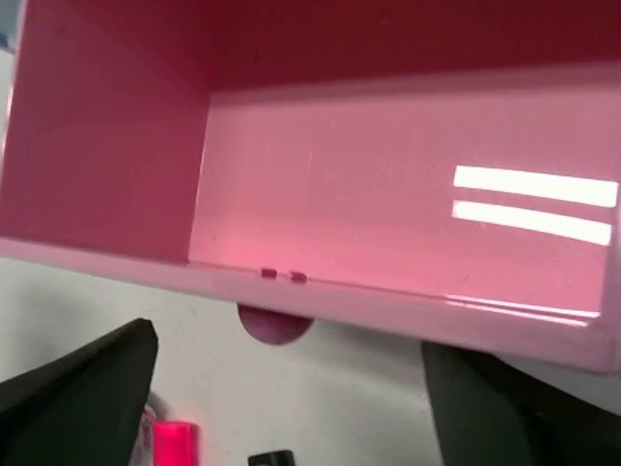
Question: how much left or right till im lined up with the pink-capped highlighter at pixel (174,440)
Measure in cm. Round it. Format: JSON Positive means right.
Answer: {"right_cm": -7}

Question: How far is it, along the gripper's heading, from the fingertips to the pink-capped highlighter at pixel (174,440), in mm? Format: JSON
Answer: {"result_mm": 28}

